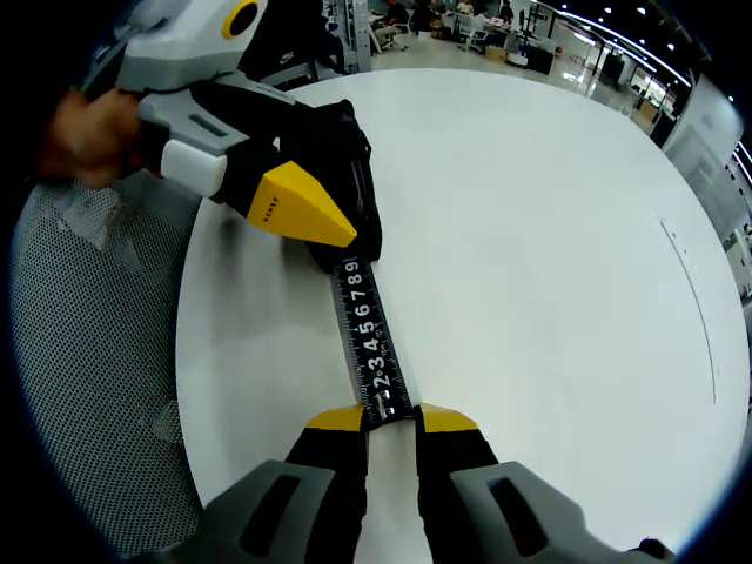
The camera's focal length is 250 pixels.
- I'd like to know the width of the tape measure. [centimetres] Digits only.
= 2.5
